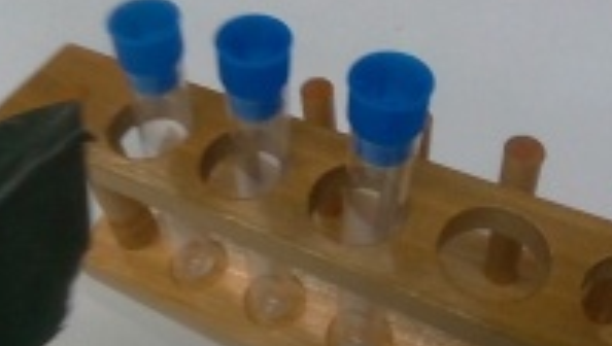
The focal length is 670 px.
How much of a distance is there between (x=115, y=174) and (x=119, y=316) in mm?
89

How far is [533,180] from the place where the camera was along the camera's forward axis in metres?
0.174

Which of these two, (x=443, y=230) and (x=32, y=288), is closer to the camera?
(x=32, y=288)

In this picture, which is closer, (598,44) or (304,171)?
(304,171)

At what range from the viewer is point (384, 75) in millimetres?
127

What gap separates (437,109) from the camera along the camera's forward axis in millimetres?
281

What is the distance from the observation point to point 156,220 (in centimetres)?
23.7

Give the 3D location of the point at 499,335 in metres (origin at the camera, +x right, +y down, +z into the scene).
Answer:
(0.037, 0.031, 0.134)

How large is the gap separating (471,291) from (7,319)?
0.307ft

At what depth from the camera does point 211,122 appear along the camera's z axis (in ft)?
0.564

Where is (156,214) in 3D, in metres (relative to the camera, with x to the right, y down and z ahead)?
(-0.053, 0.014, 0.239)

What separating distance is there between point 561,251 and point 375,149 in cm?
4.4

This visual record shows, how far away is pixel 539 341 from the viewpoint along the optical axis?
131 millimetres

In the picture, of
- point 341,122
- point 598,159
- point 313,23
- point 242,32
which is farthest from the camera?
point 313,23

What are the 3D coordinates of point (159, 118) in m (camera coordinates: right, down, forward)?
(-0.036, -0.013, 0.162)

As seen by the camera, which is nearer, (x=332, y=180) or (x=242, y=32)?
(x=242, y=32)

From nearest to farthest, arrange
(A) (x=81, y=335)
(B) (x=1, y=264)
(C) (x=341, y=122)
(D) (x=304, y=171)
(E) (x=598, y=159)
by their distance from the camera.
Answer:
(B) (x=1, y=264) < (D) (x=304, y=171) < (A) (x=81, y=335) < (E) (x=598, y=159) < (C) (x=341, y=122)

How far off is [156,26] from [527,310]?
0.317 ft

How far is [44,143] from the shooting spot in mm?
77

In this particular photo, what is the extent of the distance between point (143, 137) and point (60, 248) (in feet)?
0.305

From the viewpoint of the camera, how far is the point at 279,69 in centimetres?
13.6

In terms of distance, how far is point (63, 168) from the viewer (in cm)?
7.8

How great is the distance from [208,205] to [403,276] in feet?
0.155
